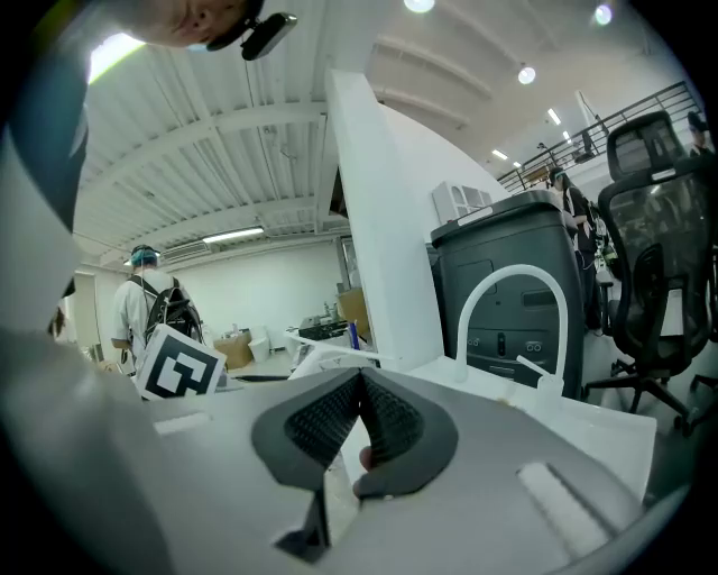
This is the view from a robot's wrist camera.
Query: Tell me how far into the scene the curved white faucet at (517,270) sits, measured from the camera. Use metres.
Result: Roughly 0.206 metres from the viewpoint.
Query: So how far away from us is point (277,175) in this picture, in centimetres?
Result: The camera is 199.2 centimetres from point (277,175).
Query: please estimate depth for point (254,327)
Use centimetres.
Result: I'd estimate 366.2 centimetres.
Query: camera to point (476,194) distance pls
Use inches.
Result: It's 71.4 inches away.
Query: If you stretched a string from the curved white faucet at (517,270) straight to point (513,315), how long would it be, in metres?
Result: My estimate is 0.367 metres.
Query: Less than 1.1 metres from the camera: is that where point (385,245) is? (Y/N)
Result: Y
